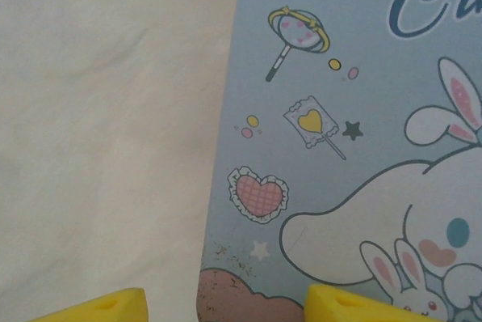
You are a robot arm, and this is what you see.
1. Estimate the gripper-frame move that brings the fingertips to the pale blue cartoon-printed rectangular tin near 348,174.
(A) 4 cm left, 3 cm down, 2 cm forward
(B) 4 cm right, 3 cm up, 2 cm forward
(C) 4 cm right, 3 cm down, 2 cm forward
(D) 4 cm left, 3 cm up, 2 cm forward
(B)
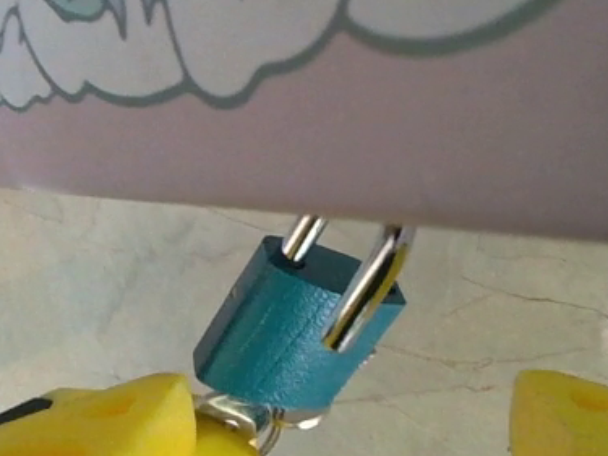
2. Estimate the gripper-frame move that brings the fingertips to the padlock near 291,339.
1 cm left, 1 cm up, 0 cm forward.
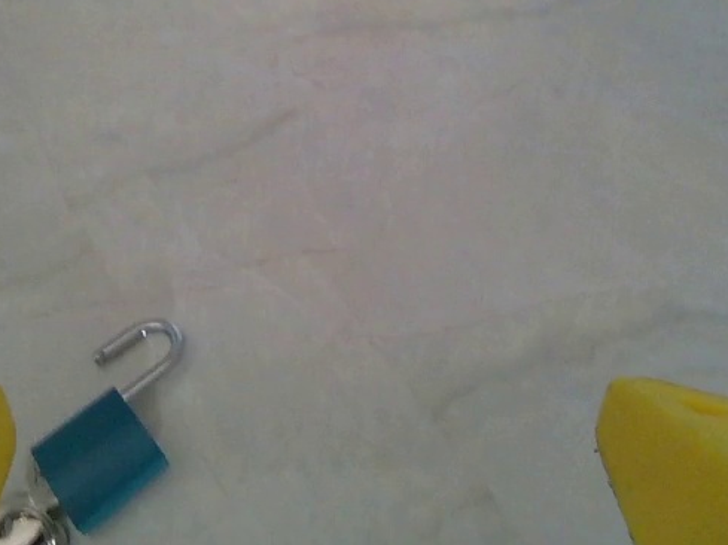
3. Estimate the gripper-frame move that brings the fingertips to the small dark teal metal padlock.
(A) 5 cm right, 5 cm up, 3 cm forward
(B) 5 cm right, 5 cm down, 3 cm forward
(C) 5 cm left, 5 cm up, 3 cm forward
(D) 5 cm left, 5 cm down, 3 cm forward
(D)
